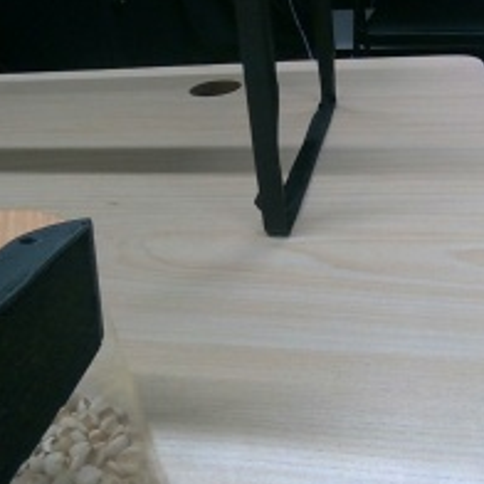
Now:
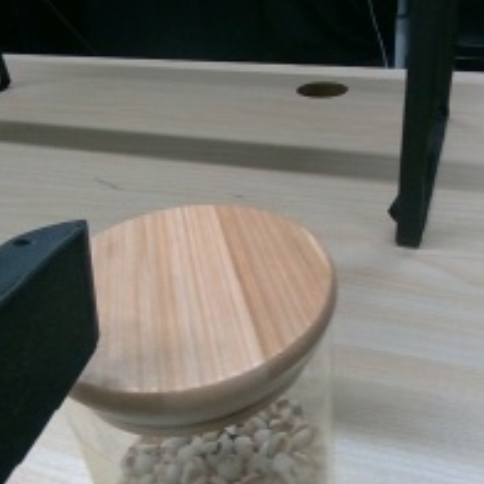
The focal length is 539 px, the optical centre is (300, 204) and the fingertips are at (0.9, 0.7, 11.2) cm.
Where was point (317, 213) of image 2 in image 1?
[191, 212]
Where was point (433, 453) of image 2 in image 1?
[275, 442]
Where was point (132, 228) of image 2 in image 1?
out of view
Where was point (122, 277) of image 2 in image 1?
out of view
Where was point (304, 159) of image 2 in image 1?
[186, 159]
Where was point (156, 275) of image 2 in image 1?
out of view
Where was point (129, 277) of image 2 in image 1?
out of view
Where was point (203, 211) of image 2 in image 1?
out of view
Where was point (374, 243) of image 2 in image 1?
[244, 236]
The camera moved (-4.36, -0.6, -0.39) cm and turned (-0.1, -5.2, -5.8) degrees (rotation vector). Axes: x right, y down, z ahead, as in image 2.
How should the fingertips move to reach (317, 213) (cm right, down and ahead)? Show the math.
Match in image 1: (191, 212)
Lens distortion: small
With the camera's turn undone = (191, 212) rotated by (0.1, 5.2, 5.8) degrees = (241, 203)
Parallax in x = 241 - 317 = -76 px
Pixels from centre = 241 - 300 = -59 px
Depth = (focal length · move right - pixels from centre · move ahead) / parallax = (539 · (-4.36) - (-59) · (-0.39)) / (-76) = (-2350.04 - 23.01) / (-76) = -2373.05 / (-76) = 31.2 cm
Right of the camera = (x - centre x) · depth / focal length = (317 - 300) · 31.2 / 539 = 1.0 cm
Down from the camera = (y - centre y) · depth / focal length = (213 - 204) · 31.2 / 539 = 0.5 cm
From the fingertips = (right, down, depth) - fingertips = (1.0, 0.5, 31.2) - (0.9, 0.7, 11.2) = (0.1, -0.2, 20.0) cm
Would the fingertips close on that exact spot? no
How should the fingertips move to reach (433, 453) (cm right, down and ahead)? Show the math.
Match in image 1: (275, 442)
Lens distortion: small
With the camera's turn undone = (275, 442) rotated by (0.1, 5.2, 5.8) degrees = (300, 439)
Parallax in x = 300 - 433 = -133 px
Pixels from centre = 300 - 300 = 0 px
Depth = (focal length · move right - pixels from centre · move ahead) / parallax = (539 · (-4.36) - 0 · (-0.39)) / (-133) = (-2350.04 - 0) / (-133) = -2350.04 / (-133) = 17.7 cm
Right of the camera = (x - centre x) · depth / focal length = (433 - 300) · 17.7 / 539 = 4.4 cm
Down from the camera = (y - centre y) · depth / focal length = (453 - 204) · 17.7 / 539 = 8.2 cm
From the fingertips = (right, down, depth) - fingertips = (4.4, 8.2, 17.7) - (0.9, 0.7, 11.2) = (3.5, 7.5, 6.5) cm
Would the fingertips close on that exact spot? no
